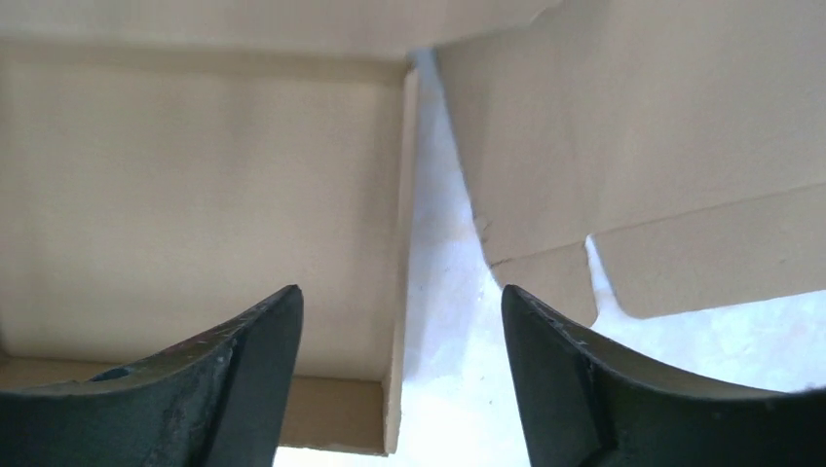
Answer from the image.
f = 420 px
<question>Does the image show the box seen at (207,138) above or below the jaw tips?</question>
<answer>above</answer>
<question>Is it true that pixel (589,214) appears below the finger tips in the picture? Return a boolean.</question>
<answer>false</answer>
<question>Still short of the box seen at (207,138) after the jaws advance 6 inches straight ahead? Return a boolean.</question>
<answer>false</answer>
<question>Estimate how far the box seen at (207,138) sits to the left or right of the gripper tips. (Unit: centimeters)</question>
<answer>left by 10.9 centimeters</answer>
